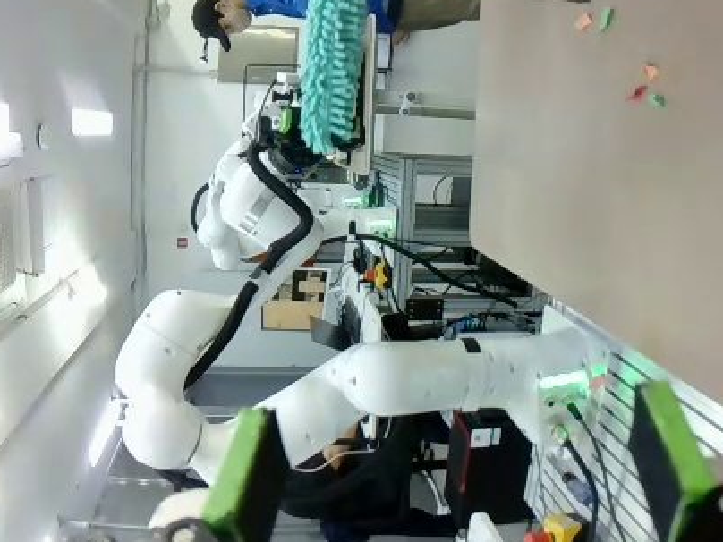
- Can you measure the surface at <641, 541> to the surface at <507, 301>? Tell me briefly.
- The distance of the surface at <641, 541> from the surface at <507, 301> is about 1.77 m.
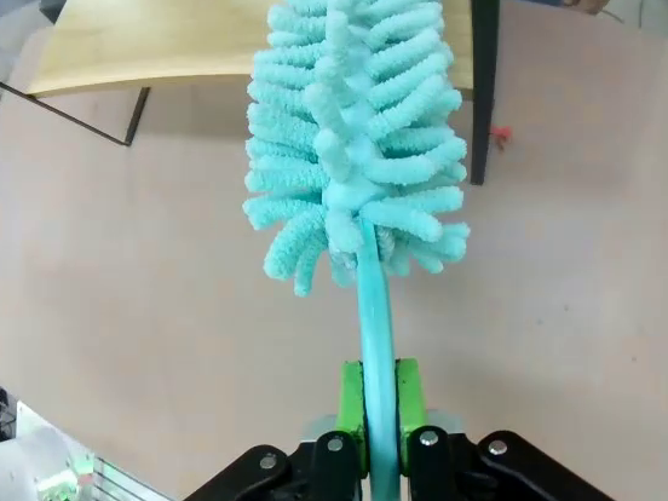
- Can you measure the surface at <648, 12> to the surface at <155, 156>? Tell me briefly.
- The distance of the surface at <648, 12> from the surface at <155, 156> is about 0.56 m.
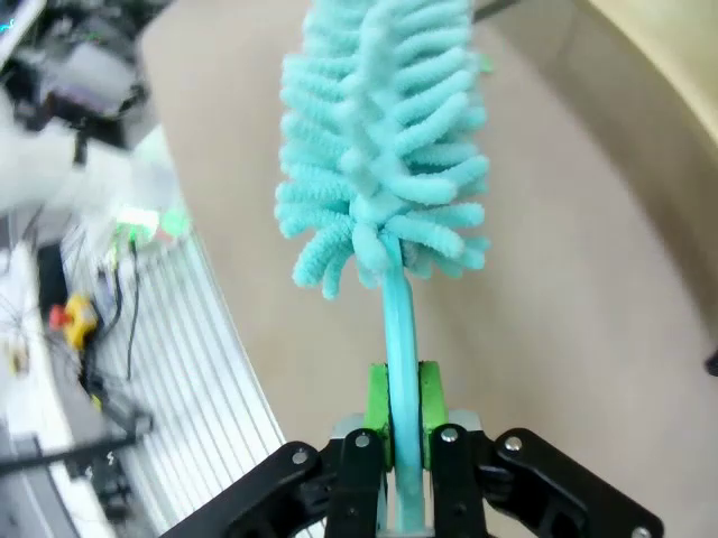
- Can you measure the surface at <678, 161> to the surface at <53, 389>? Tell me briefly.
- The distance of the surface at <678, 161> from the surface at <53, 389> is about 0.96 m.
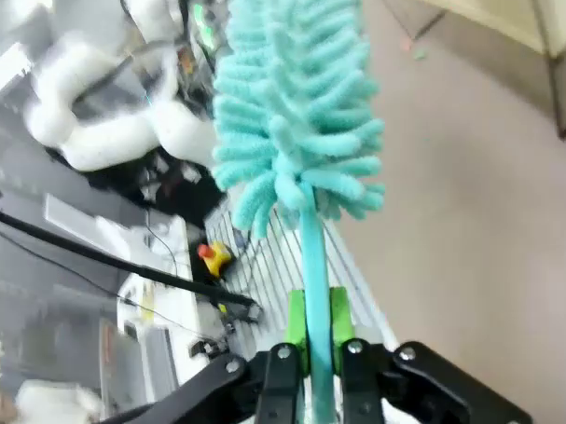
- Can you measure the surface at <442, 61> to the surface at <96, 123>? Tell me briefly.
- The distance of the surface at <442, 61> from the surface at <96, 123> is about 0.79 m.
